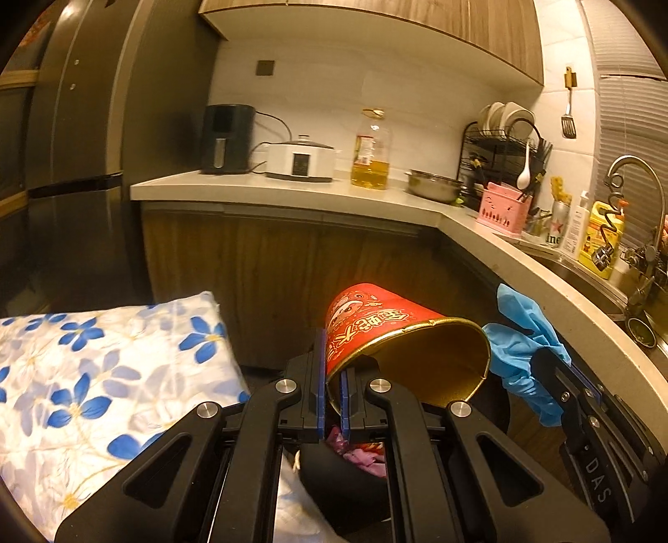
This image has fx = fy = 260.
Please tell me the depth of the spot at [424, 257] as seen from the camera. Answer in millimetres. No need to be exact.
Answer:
Roughly 777 mm
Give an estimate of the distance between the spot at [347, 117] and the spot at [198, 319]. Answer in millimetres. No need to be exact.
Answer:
Roughly 1097 mm
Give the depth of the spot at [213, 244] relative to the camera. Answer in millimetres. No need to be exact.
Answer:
Roughly 732 mm
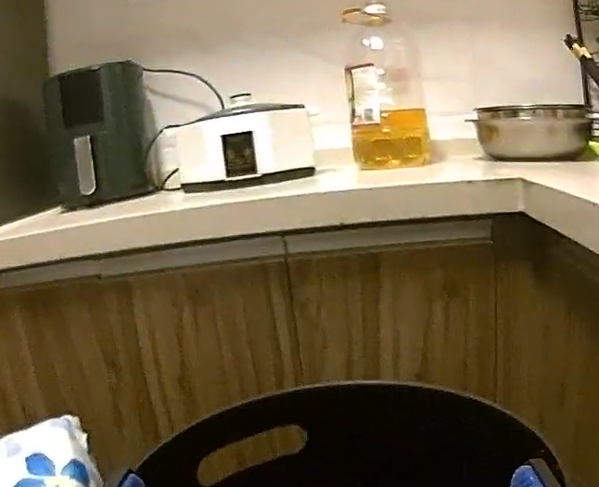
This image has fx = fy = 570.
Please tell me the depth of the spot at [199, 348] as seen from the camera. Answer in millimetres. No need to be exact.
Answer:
Roughly 841 mm
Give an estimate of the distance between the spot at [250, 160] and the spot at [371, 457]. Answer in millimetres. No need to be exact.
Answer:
Roughly 731 mm
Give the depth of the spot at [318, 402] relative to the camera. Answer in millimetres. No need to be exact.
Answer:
Roughly 356 mm
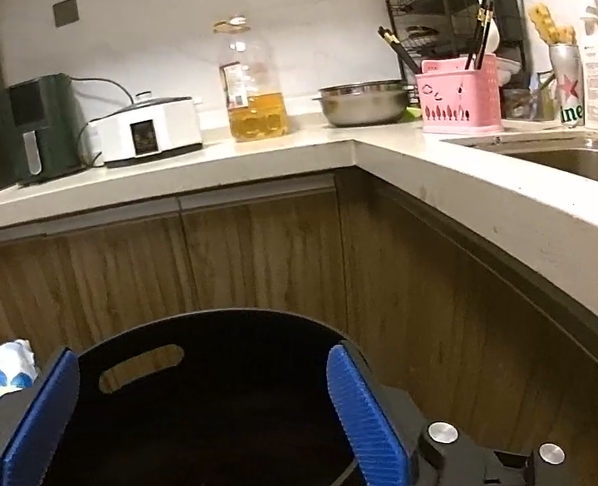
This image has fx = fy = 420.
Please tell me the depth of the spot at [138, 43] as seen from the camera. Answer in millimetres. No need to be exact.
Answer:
Roughly 1124 mm
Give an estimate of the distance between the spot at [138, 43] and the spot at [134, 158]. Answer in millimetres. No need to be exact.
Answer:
Roughly 480 mm
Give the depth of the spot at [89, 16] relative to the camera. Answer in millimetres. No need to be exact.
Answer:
Roughly 1071 mm
